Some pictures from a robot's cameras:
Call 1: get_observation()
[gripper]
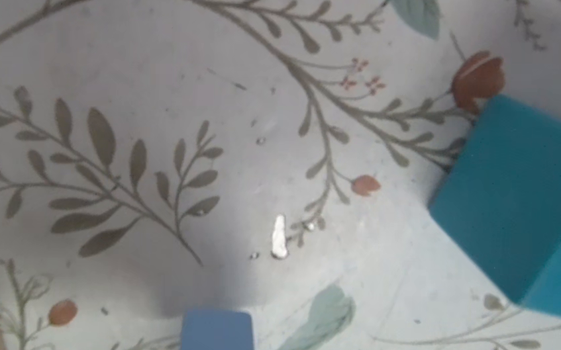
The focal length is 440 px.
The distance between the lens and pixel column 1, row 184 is 85mm.
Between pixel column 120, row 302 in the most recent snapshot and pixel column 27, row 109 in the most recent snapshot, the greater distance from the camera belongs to pixel column 120, row 302 in the most recent snapshot.
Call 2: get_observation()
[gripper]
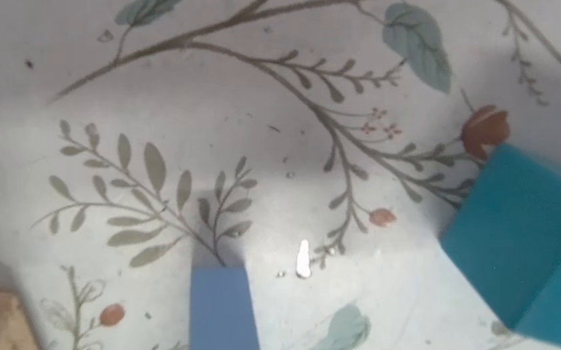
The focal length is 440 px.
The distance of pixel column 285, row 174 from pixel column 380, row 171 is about 23mm.
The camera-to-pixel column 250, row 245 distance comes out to 116mm.
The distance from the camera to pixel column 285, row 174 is 110mm.
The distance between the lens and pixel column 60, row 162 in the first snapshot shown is 86mm.
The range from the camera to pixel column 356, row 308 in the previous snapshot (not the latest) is 120mm.
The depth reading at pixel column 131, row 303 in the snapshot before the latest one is 105mm.
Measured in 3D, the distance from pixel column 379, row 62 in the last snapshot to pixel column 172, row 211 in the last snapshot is 59mm.
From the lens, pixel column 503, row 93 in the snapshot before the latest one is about 102mm away.
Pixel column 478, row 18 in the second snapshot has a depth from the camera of 101mm.
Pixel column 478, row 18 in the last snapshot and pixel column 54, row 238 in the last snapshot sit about 110mm from each other.
